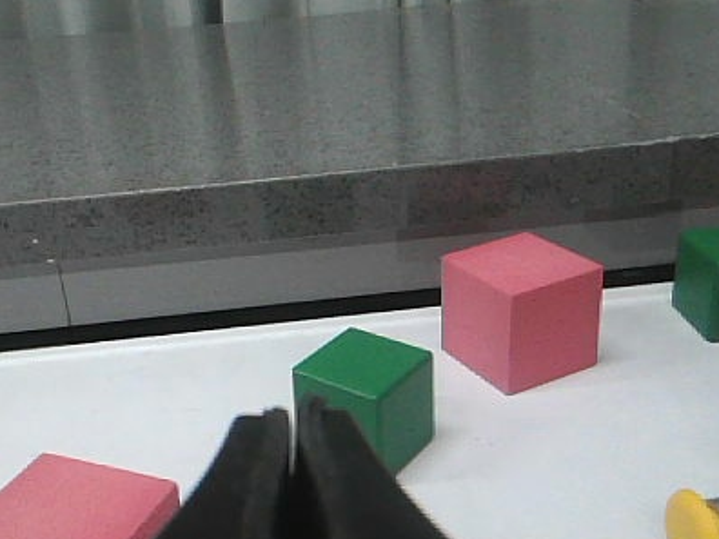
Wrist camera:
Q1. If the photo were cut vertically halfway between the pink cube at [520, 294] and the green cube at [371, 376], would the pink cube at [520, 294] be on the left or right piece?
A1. right

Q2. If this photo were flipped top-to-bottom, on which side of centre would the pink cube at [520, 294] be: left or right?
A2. right

